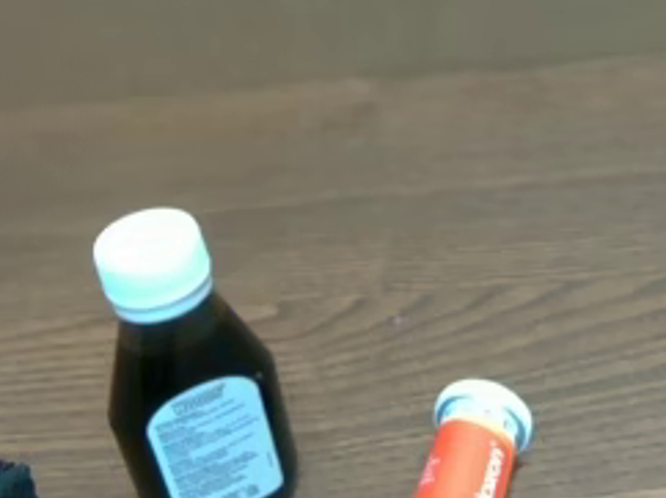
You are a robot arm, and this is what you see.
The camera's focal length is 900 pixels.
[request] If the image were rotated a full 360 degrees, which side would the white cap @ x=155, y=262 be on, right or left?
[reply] left
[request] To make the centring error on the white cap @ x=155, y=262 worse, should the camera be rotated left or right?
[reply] right
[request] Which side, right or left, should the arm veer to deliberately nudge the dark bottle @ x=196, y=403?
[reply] left
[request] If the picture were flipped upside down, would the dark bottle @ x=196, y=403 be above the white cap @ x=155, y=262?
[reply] yes
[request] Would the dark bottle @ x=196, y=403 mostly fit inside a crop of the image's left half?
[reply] yes
